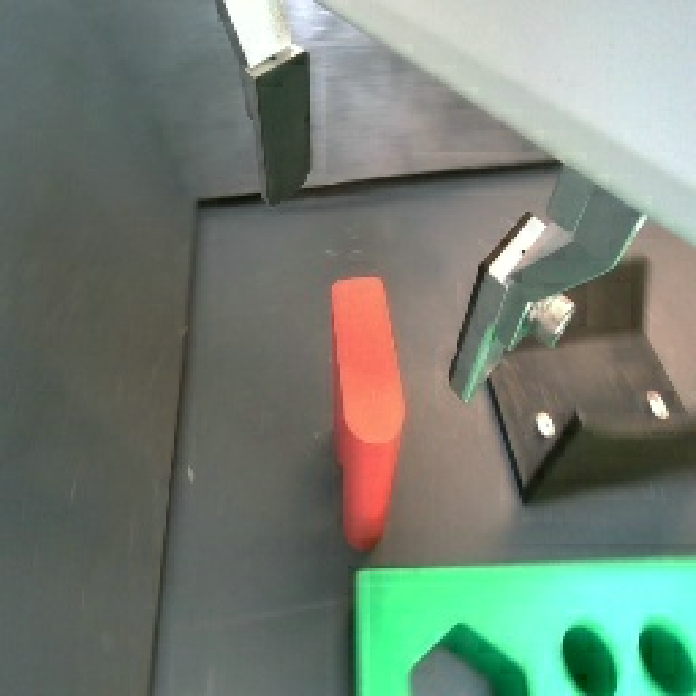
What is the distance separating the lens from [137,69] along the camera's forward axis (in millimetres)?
343

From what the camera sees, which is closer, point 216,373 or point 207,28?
point 216,373

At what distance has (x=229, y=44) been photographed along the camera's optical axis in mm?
347

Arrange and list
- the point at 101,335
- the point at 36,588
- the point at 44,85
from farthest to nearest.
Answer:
1. the point at 44,85
2. the point at 101,335
3. the point at 36,588

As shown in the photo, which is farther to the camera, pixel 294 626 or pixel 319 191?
pixel 319 191

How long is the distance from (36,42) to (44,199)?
0.325 ft

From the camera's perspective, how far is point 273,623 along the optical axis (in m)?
0.224

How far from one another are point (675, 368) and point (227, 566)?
31.3 centimetres

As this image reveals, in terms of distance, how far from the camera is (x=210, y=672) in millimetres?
214

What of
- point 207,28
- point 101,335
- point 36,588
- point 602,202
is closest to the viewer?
point 602,202

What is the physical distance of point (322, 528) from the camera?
0.246 metres

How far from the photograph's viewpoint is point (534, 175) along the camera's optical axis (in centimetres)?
38.7

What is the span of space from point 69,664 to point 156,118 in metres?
0.299

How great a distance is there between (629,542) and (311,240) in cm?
26.5

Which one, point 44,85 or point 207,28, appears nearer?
point 44,85

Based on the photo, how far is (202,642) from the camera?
0.721ft

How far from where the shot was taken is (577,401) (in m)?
0.274

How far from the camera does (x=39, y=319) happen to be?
8.76 inches

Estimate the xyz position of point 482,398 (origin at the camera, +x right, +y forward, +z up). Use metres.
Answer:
(0.095, 0.284, -0.024)

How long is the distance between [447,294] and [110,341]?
231mm

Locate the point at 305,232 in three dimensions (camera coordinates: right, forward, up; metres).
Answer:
(-0.028, 0.355, 0.074)

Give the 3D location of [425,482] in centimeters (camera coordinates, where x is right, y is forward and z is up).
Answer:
(5.2, 25.8, -6.0)

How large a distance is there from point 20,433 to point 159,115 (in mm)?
231
